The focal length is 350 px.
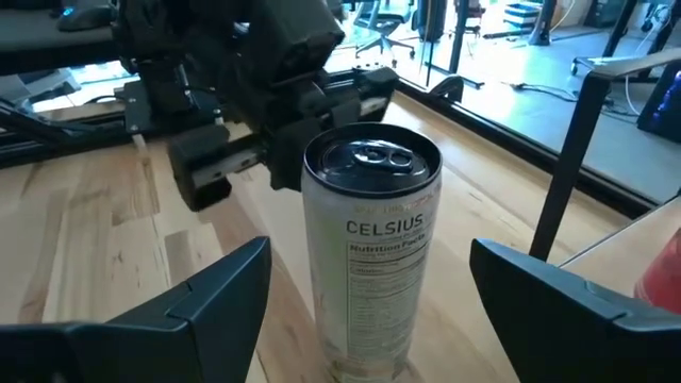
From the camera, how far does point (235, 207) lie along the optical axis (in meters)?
0.36

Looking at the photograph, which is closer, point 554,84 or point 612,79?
point 612,79

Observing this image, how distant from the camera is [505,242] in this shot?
317 millimetres

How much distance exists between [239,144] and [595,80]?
19.5 cm

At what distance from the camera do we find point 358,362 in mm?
185

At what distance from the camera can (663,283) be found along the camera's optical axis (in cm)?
18.2

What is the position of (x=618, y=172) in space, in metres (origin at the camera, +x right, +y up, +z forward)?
(1.580, 0.114, 1.988)

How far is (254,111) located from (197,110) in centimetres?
30.7

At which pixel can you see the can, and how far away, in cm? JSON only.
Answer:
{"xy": [369, 267], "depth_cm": 14.2}

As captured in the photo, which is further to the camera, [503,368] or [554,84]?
[554,84]

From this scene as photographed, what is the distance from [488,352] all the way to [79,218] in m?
0.39

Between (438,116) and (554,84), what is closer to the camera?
(438,116)

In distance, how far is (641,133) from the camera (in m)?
2.36

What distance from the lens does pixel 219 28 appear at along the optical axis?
0.25 m

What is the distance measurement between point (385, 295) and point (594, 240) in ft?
0.88

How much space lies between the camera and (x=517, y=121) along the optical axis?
8.313 ft

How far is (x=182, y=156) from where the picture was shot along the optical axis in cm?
18.8

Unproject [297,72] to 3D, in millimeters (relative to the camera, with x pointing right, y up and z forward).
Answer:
(-33, 80, 231)
